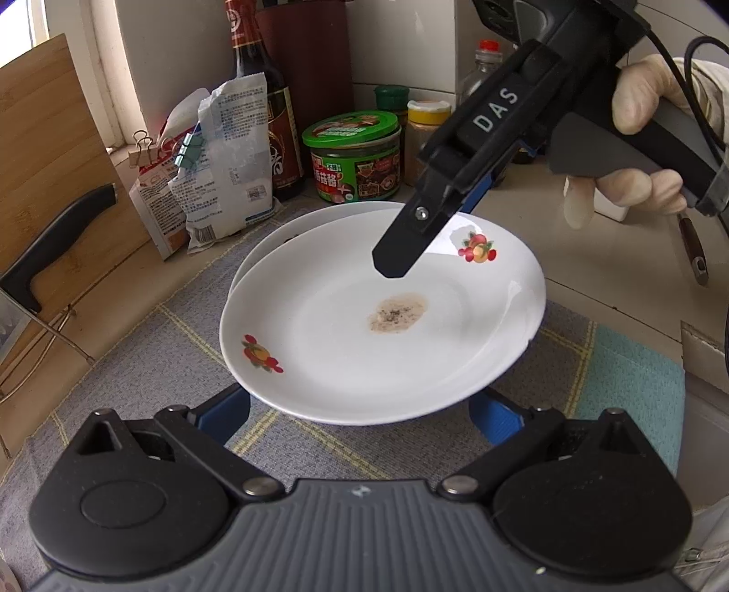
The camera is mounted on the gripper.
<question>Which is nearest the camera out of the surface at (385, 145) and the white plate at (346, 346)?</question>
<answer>The white plate at (346, 346).</answer>
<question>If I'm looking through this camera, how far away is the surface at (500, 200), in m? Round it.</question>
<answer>The camera is 0.34 m from the surface at (500, 200).</answer>
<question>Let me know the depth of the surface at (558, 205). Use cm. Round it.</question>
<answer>Estimated at 33 cm.</answer>
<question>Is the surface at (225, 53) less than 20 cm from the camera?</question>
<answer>no</answer>
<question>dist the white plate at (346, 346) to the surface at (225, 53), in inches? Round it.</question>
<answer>The distance is about 15 in.</answer>
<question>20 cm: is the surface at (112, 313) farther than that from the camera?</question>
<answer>yes</answer>
